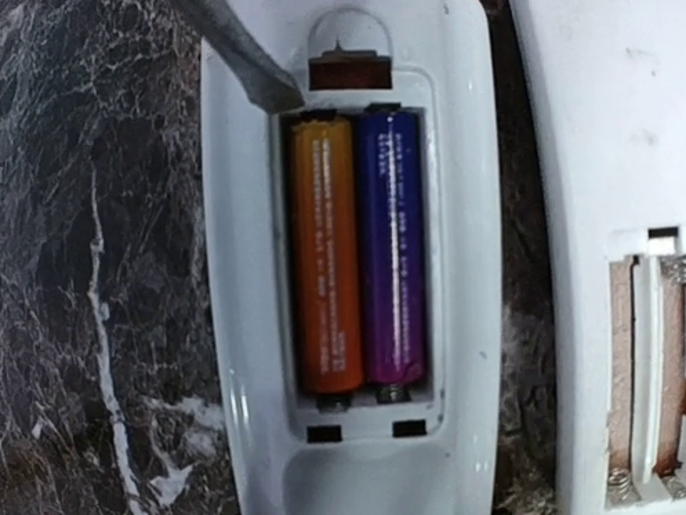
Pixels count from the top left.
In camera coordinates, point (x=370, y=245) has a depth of 0.072m.
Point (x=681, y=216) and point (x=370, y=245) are 0.050m apart.
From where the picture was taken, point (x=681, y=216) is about 0.061m away.
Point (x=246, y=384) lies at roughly 0.073m from the camera.
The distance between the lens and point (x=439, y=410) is 0.073m.
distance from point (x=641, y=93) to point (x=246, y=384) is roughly 0.078m
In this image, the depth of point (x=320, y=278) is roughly 0.072m.
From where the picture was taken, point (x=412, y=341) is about 0.072m away.
